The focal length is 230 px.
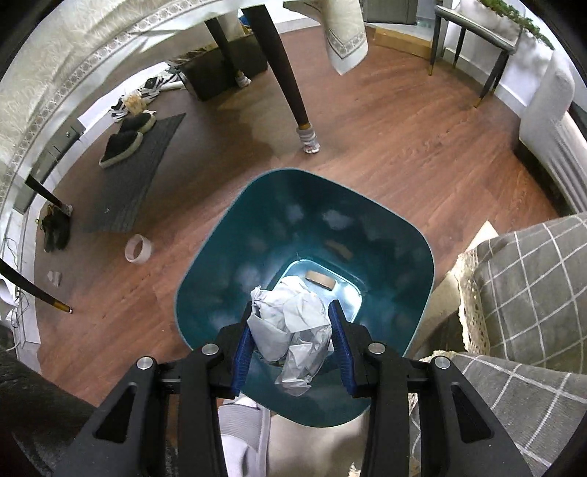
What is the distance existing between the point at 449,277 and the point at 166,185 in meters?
0.86

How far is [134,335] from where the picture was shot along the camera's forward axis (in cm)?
48.0

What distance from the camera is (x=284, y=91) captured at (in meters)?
0.42

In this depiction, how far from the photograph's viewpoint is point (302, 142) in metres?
0.58

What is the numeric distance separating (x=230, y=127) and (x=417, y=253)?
73.0 cm

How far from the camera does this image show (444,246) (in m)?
0.47

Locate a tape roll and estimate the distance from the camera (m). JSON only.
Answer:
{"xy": [137, 248], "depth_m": 0.563}

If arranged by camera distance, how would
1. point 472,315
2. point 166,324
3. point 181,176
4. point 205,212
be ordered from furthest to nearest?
1. point 181,176
2. point 205,212
3. point 166,324
4. point 472,315

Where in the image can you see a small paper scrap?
(54,278)

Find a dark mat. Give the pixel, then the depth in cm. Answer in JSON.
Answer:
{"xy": [135, 176], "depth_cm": 67.9}

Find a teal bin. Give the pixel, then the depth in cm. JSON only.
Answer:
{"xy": [228, 257], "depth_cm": 27.4}

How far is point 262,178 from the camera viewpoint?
9.64 inches

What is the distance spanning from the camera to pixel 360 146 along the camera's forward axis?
59.7 centimetres

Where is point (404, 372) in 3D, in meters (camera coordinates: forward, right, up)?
(0.061, 0.037, -0.042)

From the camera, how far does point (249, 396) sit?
165 millimetres

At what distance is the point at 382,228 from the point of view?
0.813 feet

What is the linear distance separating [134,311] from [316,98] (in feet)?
3.04

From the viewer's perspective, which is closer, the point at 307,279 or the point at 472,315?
the point at 472,315

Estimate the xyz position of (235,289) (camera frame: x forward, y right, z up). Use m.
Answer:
(0.334, -0.088, -0.064)

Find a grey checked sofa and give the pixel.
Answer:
[531,293]

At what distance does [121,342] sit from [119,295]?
146 mm

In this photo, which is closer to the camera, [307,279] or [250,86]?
[307,279]
